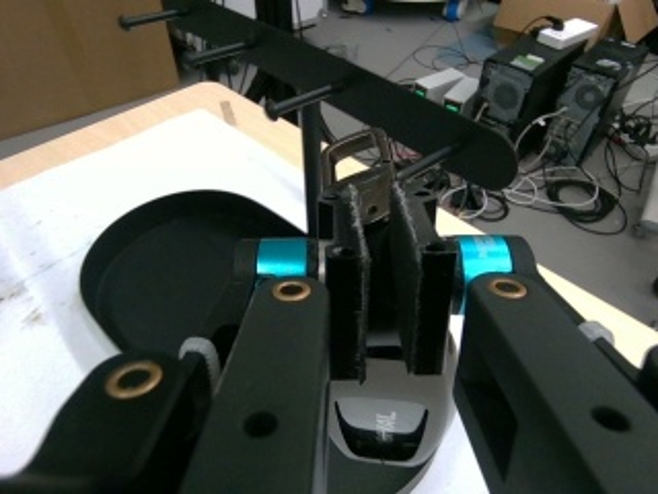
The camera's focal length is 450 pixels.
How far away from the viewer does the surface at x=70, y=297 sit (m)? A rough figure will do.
approximately 0.35 m
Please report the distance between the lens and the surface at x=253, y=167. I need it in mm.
approximately 465 mm
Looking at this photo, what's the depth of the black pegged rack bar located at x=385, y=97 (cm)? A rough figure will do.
approximately 20 cm
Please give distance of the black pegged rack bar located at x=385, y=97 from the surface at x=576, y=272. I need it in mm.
approximately 1281 mm
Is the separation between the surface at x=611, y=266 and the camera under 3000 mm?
yep
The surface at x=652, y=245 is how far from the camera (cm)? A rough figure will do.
approximately 134 cm
